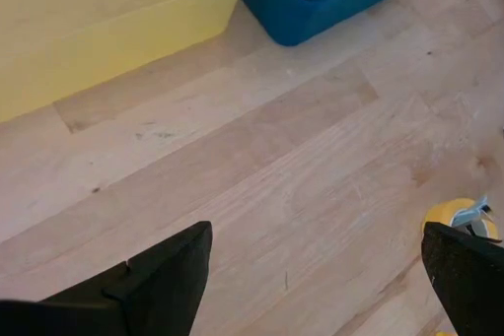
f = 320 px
Quick one: lateral offset from the jaws to the yellow bin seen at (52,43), in cm?
Answer: 14.3 centimetres left
Find the depth of the yellow bin. In cm, please.
Answer: roughly 18.0 centimetres
Seen from my wrist camera, is the yellow bin above or below my line, and how far, in cm?
Answer: 6.5 centimetres up
